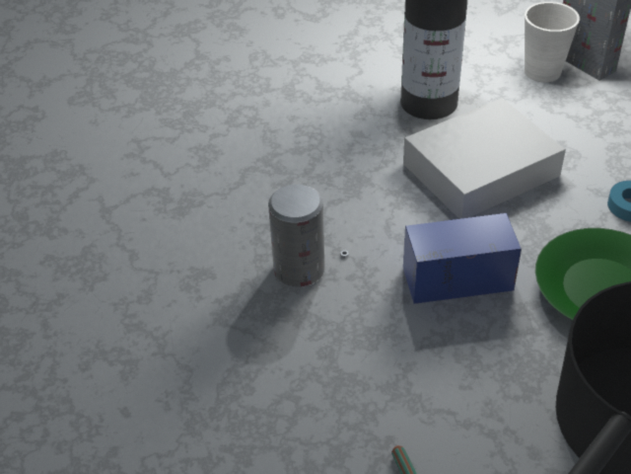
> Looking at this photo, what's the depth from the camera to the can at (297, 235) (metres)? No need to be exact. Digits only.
1.2
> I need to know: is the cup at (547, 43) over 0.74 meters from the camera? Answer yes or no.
Yes
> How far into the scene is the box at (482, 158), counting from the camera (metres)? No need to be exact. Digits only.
1.3
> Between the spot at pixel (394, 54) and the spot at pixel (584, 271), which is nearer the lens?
spot at pixel (584, 271)
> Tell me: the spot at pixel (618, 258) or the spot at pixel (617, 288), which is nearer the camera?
spot at pixel (617, 288)
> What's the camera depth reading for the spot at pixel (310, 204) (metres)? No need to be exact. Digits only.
1.2
